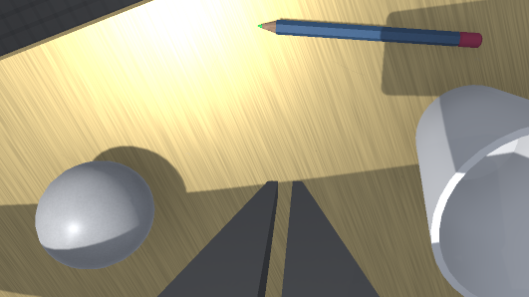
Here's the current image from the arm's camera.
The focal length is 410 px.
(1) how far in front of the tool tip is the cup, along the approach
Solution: 0.090 m
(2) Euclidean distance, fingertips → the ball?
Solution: 0.136 m
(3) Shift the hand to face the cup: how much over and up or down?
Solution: 0.115 m right and 0.058 m down
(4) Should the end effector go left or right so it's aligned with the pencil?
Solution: Right
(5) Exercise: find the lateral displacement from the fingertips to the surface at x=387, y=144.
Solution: 0.050 m right
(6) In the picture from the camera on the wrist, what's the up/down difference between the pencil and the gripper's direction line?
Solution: 0.020 m up
